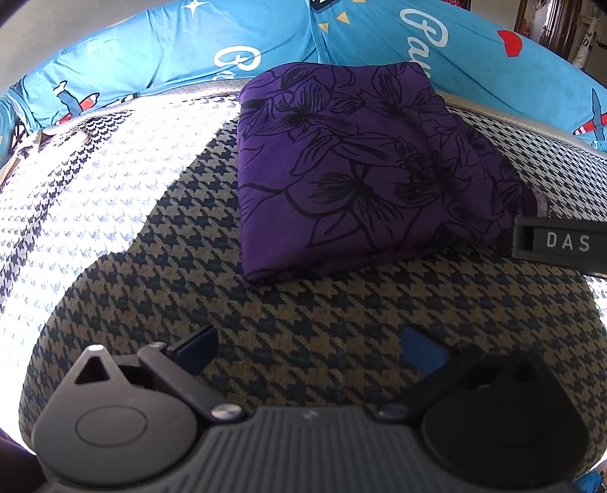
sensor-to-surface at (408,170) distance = 0.200 metres
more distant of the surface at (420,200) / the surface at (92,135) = the surface at (92,135)
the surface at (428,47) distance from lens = 0.313 metres
